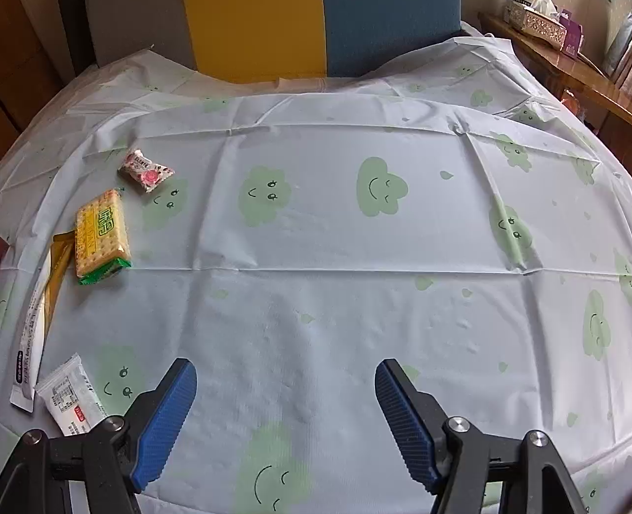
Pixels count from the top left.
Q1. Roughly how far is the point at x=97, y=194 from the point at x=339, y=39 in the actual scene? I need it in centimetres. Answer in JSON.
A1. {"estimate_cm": 71.1}

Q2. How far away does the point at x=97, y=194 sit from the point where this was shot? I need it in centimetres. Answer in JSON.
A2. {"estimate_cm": 25.9}

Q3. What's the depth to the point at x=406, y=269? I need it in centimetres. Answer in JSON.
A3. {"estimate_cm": 20.9}

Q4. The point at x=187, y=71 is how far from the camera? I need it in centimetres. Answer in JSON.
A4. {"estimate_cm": 65.6}

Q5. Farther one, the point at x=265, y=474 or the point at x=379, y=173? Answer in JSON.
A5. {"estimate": "point at x=379, y=173"}

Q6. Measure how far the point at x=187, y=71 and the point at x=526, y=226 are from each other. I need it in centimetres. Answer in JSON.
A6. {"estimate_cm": 82.9}

